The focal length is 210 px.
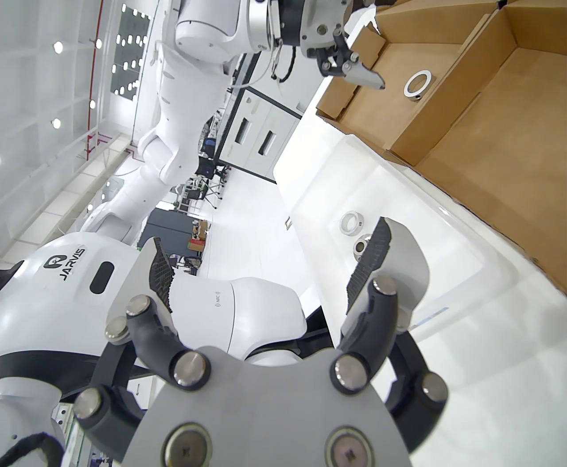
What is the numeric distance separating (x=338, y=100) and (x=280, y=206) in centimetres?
188.1

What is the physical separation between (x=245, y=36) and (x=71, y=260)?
1.457 ft

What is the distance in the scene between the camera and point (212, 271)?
3919mm

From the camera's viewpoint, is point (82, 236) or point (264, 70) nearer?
point (82, 236)

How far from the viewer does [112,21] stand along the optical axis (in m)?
4.477

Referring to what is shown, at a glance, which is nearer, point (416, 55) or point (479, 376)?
point (479, 376)

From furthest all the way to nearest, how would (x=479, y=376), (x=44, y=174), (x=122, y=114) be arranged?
(x=122, y=114) → (x=44, y=174) → (x=479, y=376)

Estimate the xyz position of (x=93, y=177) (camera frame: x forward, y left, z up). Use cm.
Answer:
(528.6, 454.0, 120.7)

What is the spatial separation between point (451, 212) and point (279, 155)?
0.901 m

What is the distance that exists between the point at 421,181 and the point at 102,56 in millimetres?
7339

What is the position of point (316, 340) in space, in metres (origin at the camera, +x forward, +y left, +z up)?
(0.860, -0.180, -0.478)

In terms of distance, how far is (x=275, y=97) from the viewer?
937mm

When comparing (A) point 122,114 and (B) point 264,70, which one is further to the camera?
(A) point 122,114

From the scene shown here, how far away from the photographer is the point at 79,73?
14.333 feet

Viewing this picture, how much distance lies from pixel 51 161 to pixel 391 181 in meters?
6.527

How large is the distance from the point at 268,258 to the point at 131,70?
6.199 m

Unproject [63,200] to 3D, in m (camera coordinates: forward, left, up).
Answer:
(4.808, 4.890, 0.554)

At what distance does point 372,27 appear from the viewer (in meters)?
0.459

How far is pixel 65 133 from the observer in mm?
4597

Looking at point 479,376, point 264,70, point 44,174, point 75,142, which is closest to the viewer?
point 479,376

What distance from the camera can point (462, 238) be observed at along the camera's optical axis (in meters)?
0.253

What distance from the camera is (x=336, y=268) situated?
1.410ft

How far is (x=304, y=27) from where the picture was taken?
232 millimetres
